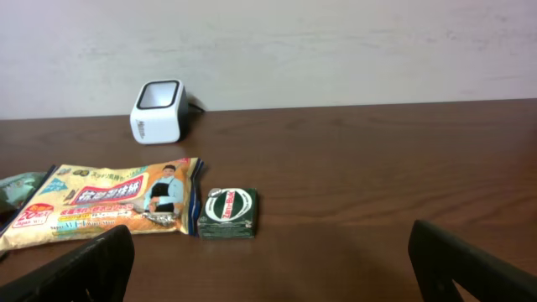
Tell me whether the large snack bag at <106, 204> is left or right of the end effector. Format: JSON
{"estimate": "left"}
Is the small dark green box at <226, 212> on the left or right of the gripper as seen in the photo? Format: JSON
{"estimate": "left"}
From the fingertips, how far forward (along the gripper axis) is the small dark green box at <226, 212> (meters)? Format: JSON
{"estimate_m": 0.178}
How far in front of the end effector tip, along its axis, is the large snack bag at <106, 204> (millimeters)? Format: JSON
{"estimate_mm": 184}
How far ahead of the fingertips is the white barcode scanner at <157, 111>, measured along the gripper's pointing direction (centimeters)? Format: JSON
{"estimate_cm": 39.3}
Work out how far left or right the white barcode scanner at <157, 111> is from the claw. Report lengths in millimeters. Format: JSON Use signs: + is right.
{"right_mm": -195}
